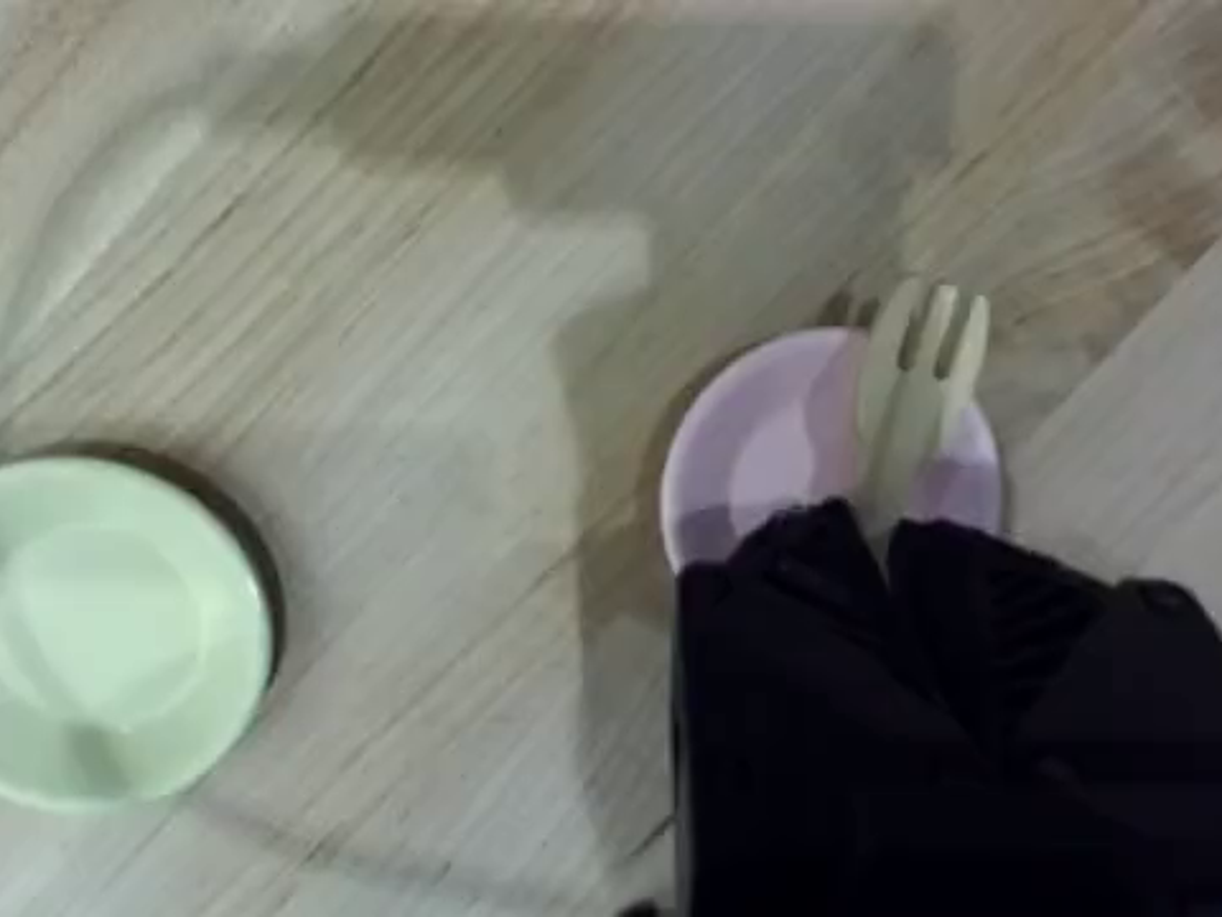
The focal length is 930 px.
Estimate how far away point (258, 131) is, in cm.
19.7
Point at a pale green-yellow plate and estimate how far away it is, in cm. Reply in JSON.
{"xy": [77, 627], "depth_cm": 20.3}
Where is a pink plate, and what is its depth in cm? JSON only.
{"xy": [739, 447], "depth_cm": 21.1}
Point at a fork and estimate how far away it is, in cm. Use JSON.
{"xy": [912, 385], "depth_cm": 20.5}
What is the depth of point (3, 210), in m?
0.194
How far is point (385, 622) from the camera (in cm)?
21.5
